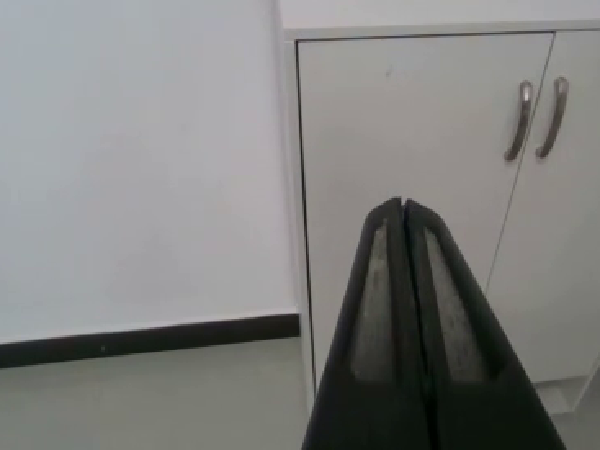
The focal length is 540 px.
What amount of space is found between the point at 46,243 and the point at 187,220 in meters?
0.269

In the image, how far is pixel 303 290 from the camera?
2.441 ft

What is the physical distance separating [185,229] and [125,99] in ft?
0.947

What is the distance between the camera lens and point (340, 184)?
643mm

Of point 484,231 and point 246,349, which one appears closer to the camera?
point 484,231

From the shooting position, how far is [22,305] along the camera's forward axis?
118.8cm

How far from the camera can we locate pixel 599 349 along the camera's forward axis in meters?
0.971

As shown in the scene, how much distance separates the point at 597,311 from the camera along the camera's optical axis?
89.5cm

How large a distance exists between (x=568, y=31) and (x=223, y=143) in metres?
0.598

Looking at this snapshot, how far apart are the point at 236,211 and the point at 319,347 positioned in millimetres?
354

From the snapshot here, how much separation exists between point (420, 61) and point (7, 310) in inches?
40.79

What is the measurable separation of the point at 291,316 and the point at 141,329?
0.341 metres

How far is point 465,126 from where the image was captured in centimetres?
61.1

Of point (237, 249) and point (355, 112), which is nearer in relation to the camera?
point (355, 112)

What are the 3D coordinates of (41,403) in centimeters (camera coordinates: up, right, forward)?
(-39.2, -56.2, 122.8)

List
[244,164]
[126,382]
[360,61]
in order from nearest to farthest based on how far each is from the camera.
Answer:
1. [360,61]
2. [244,164]
3. [126,382]

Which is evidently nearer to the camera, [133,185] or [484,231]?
[484,231]

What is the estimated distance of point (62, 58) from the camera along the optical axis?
0.857 metres

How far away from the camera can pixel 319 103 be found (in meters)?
0.569

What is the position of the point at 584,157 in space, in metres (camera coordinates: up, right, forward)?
(0.088, 0.372, 0.666)

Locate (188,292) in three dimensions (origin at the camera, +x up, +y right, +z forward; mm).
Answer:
(-148, -241, 1208)

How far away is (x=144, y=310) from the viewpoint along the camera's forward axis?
1.230 m

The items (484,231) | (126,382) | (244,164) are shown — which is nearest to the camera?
(484,231)
